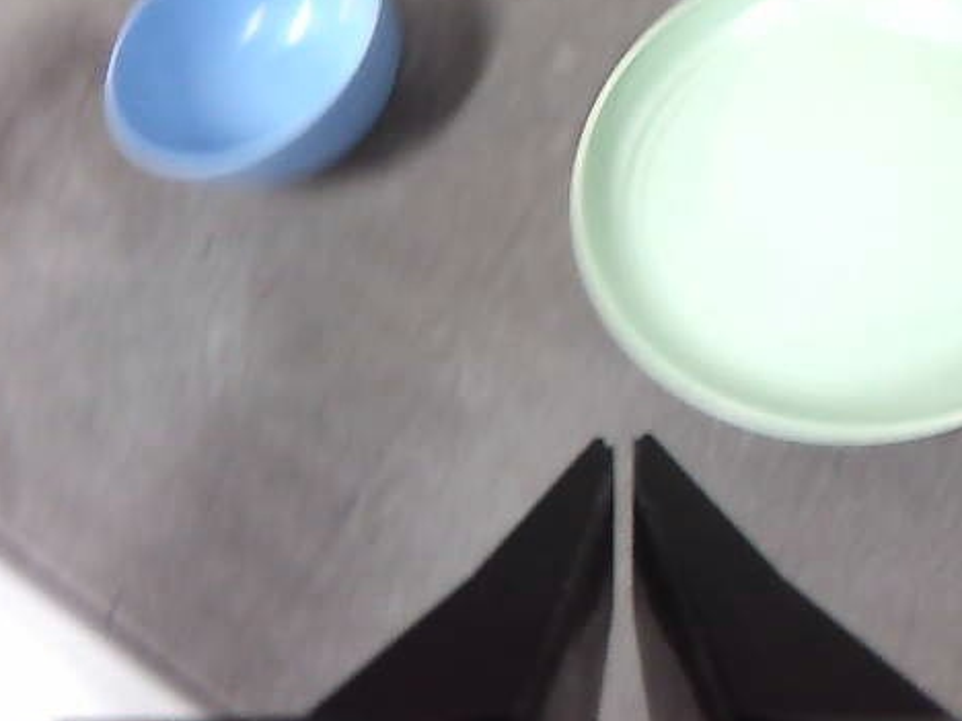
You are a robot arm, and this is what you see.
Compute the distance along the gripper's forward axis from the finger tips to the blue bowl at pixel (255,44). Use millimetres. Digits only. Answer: 358
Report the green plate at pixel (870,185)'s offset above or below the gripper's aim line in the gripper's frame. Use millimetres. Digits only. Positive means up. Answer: -33
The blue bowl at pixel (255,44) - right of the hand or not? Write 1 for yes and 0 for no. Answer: 0
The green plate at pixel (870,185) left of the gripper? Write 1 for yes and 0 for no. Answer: 0
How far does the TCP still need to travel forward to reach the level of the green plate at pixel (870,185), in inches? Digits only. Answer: 9.0
